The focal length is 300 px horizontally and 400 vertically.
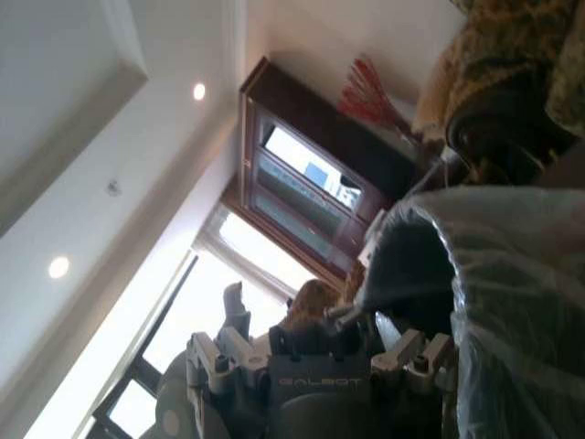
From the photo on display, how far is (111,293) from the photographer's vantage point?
253.3 cm

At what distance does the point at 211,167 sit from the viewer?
10.695 feet

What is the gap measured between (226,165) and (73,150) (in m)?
1.88

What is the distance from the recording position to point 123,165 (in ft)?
7.53

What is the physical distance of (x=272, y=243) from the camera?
412.8 cm

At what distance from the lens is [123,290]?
8.443ft

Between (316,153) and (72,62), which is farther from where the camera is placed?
(316,153)

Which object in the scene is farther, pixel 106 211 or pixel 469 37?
pixel 106 211

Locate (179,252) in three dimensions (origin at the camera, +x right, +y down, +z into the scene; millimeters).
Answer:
(-1305, 235, 3356)

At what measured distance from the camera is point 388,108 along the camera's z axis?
7.499ft

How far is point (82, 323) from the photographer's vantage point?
7.907 feet

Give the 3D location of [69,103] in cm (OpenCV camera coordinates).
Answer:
(-139.4, -56.3, 182.5)

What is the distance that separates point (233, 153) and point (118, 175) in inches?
61.96

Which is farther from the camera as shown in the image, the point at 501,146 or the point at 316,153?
the point at 316,153

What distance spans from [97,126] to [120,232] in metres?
0.86

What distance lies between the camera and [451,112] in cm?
128.6

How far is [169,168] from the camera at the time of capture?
9.535 feet

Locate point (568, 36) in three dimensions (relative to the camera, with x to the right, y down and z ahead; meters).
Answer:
(0.947, -0.491, 1.026)

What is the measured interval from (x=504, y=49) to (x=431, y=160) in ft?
3.25

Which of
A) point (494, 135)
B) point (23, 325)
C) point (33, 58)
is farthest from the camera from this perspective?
point (23, 325)

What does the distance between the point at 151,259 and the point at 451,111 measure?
102.82 inches

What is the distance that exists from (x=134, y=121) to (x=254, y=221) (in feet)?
6.69

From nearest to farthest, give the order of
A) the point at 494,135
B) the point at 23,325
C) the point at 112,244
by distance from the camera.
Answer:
the point at 494,135 < the point at 23,325 < the point at 112,244
